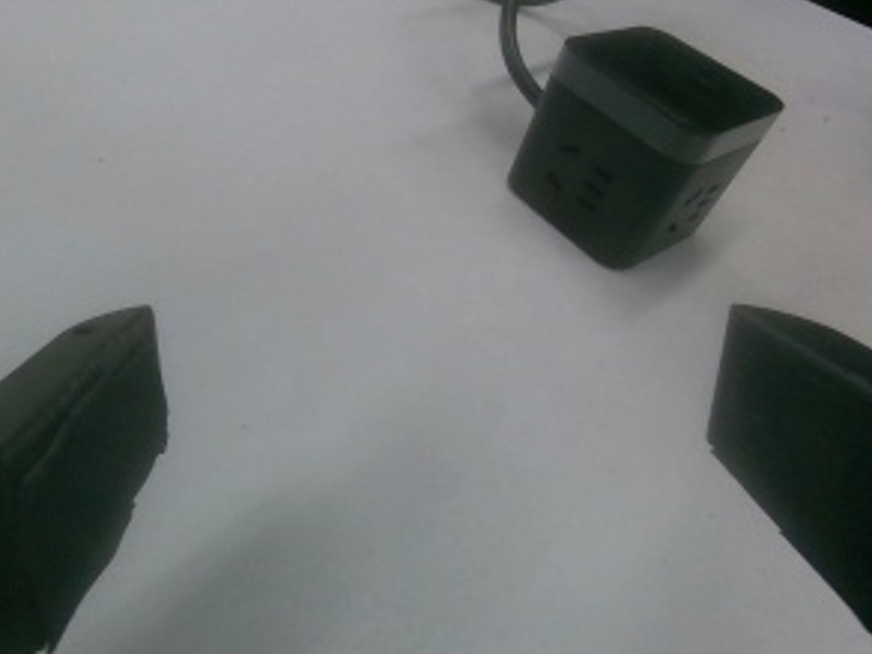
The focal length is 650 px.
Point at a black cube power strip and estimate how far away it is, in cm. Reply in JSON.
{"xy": [652, 123], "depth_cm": 19.3}
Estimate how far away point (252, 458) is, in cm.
14.8
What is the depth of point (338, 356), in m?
0.174
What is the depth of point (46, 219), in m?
0.186
